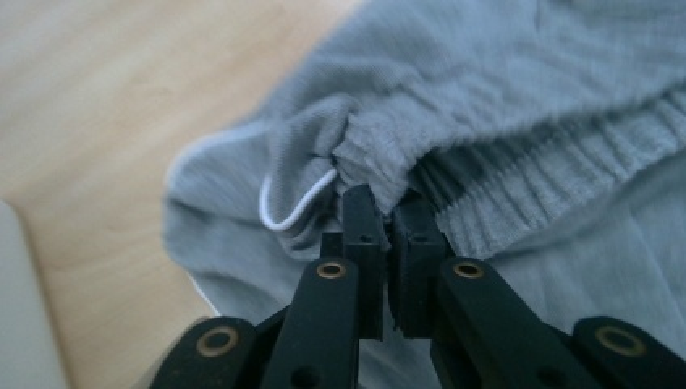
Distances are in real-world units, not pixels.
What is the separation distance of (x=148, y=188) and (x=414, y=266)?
13.6 centimetres

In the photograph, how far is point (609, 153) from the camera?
107mm

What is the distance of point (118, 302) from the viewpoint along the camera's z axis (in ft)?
0.47

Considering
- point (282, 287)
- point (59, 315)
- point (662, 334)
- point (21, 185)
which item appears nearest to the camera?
point (662, 334)

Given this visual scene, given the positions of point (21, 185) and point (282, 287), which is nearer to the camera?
point (282, 287)

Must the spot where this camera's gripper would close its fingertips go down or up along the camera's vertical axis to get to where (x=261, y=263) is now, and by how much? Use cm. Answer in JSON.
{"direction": "down", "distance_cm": 1.9}

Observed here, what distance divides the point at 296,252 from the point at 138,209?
8.5 centimetres

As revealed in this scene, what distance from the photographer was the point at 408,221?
87 millimetres

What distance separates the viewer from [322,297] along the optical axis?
64 millimetres

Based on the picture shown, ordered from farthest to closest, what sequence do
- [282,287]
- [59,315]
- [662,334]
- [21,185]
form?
1. [21,185]
2. [59,315]
3. [282,287]
4. [662,334]

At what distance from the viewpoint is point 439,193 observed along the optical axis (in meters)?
0.12

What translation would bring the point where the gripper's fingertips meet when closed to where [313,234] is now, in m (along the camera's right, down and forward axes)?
(-0.021, 0.007, 0.009)

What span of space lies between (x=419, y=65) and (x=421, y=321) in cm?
10.0

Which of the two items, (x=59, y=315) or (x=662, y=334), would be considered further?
(x=59, y=315)

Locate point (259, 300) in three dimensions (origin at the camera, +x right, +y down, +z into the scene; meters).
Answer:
(-0.029, 0.037, 0.122)

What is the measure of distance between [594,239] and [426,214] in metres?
0.05

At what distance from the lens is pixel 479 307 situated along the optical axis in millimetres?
60

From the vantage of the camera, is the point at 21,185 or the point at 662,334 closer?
the point at 662,334

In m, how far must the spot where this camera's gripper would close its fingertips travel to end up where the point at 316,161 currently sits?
0.03

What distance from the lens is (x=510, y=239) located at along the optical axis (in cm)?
10.1

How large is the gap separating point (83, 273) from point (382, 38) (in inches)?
6.39

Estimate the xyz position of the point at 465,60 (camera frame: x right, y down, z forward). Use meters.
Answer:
(0.048, -0.052, 0.137)

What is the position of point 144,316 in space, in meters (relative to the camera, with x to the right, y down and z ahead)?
(-0.079, 0.049, 0.139)

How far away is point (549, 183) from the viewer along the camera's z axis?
0.11m

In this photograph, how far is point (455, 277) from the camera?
0.07 metres

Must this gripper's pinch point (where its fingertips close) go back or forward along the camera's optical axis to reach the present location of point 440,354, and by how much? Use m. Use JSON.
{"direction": "back", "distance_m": 0.041}

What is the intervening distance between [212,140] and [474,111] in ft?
0.36
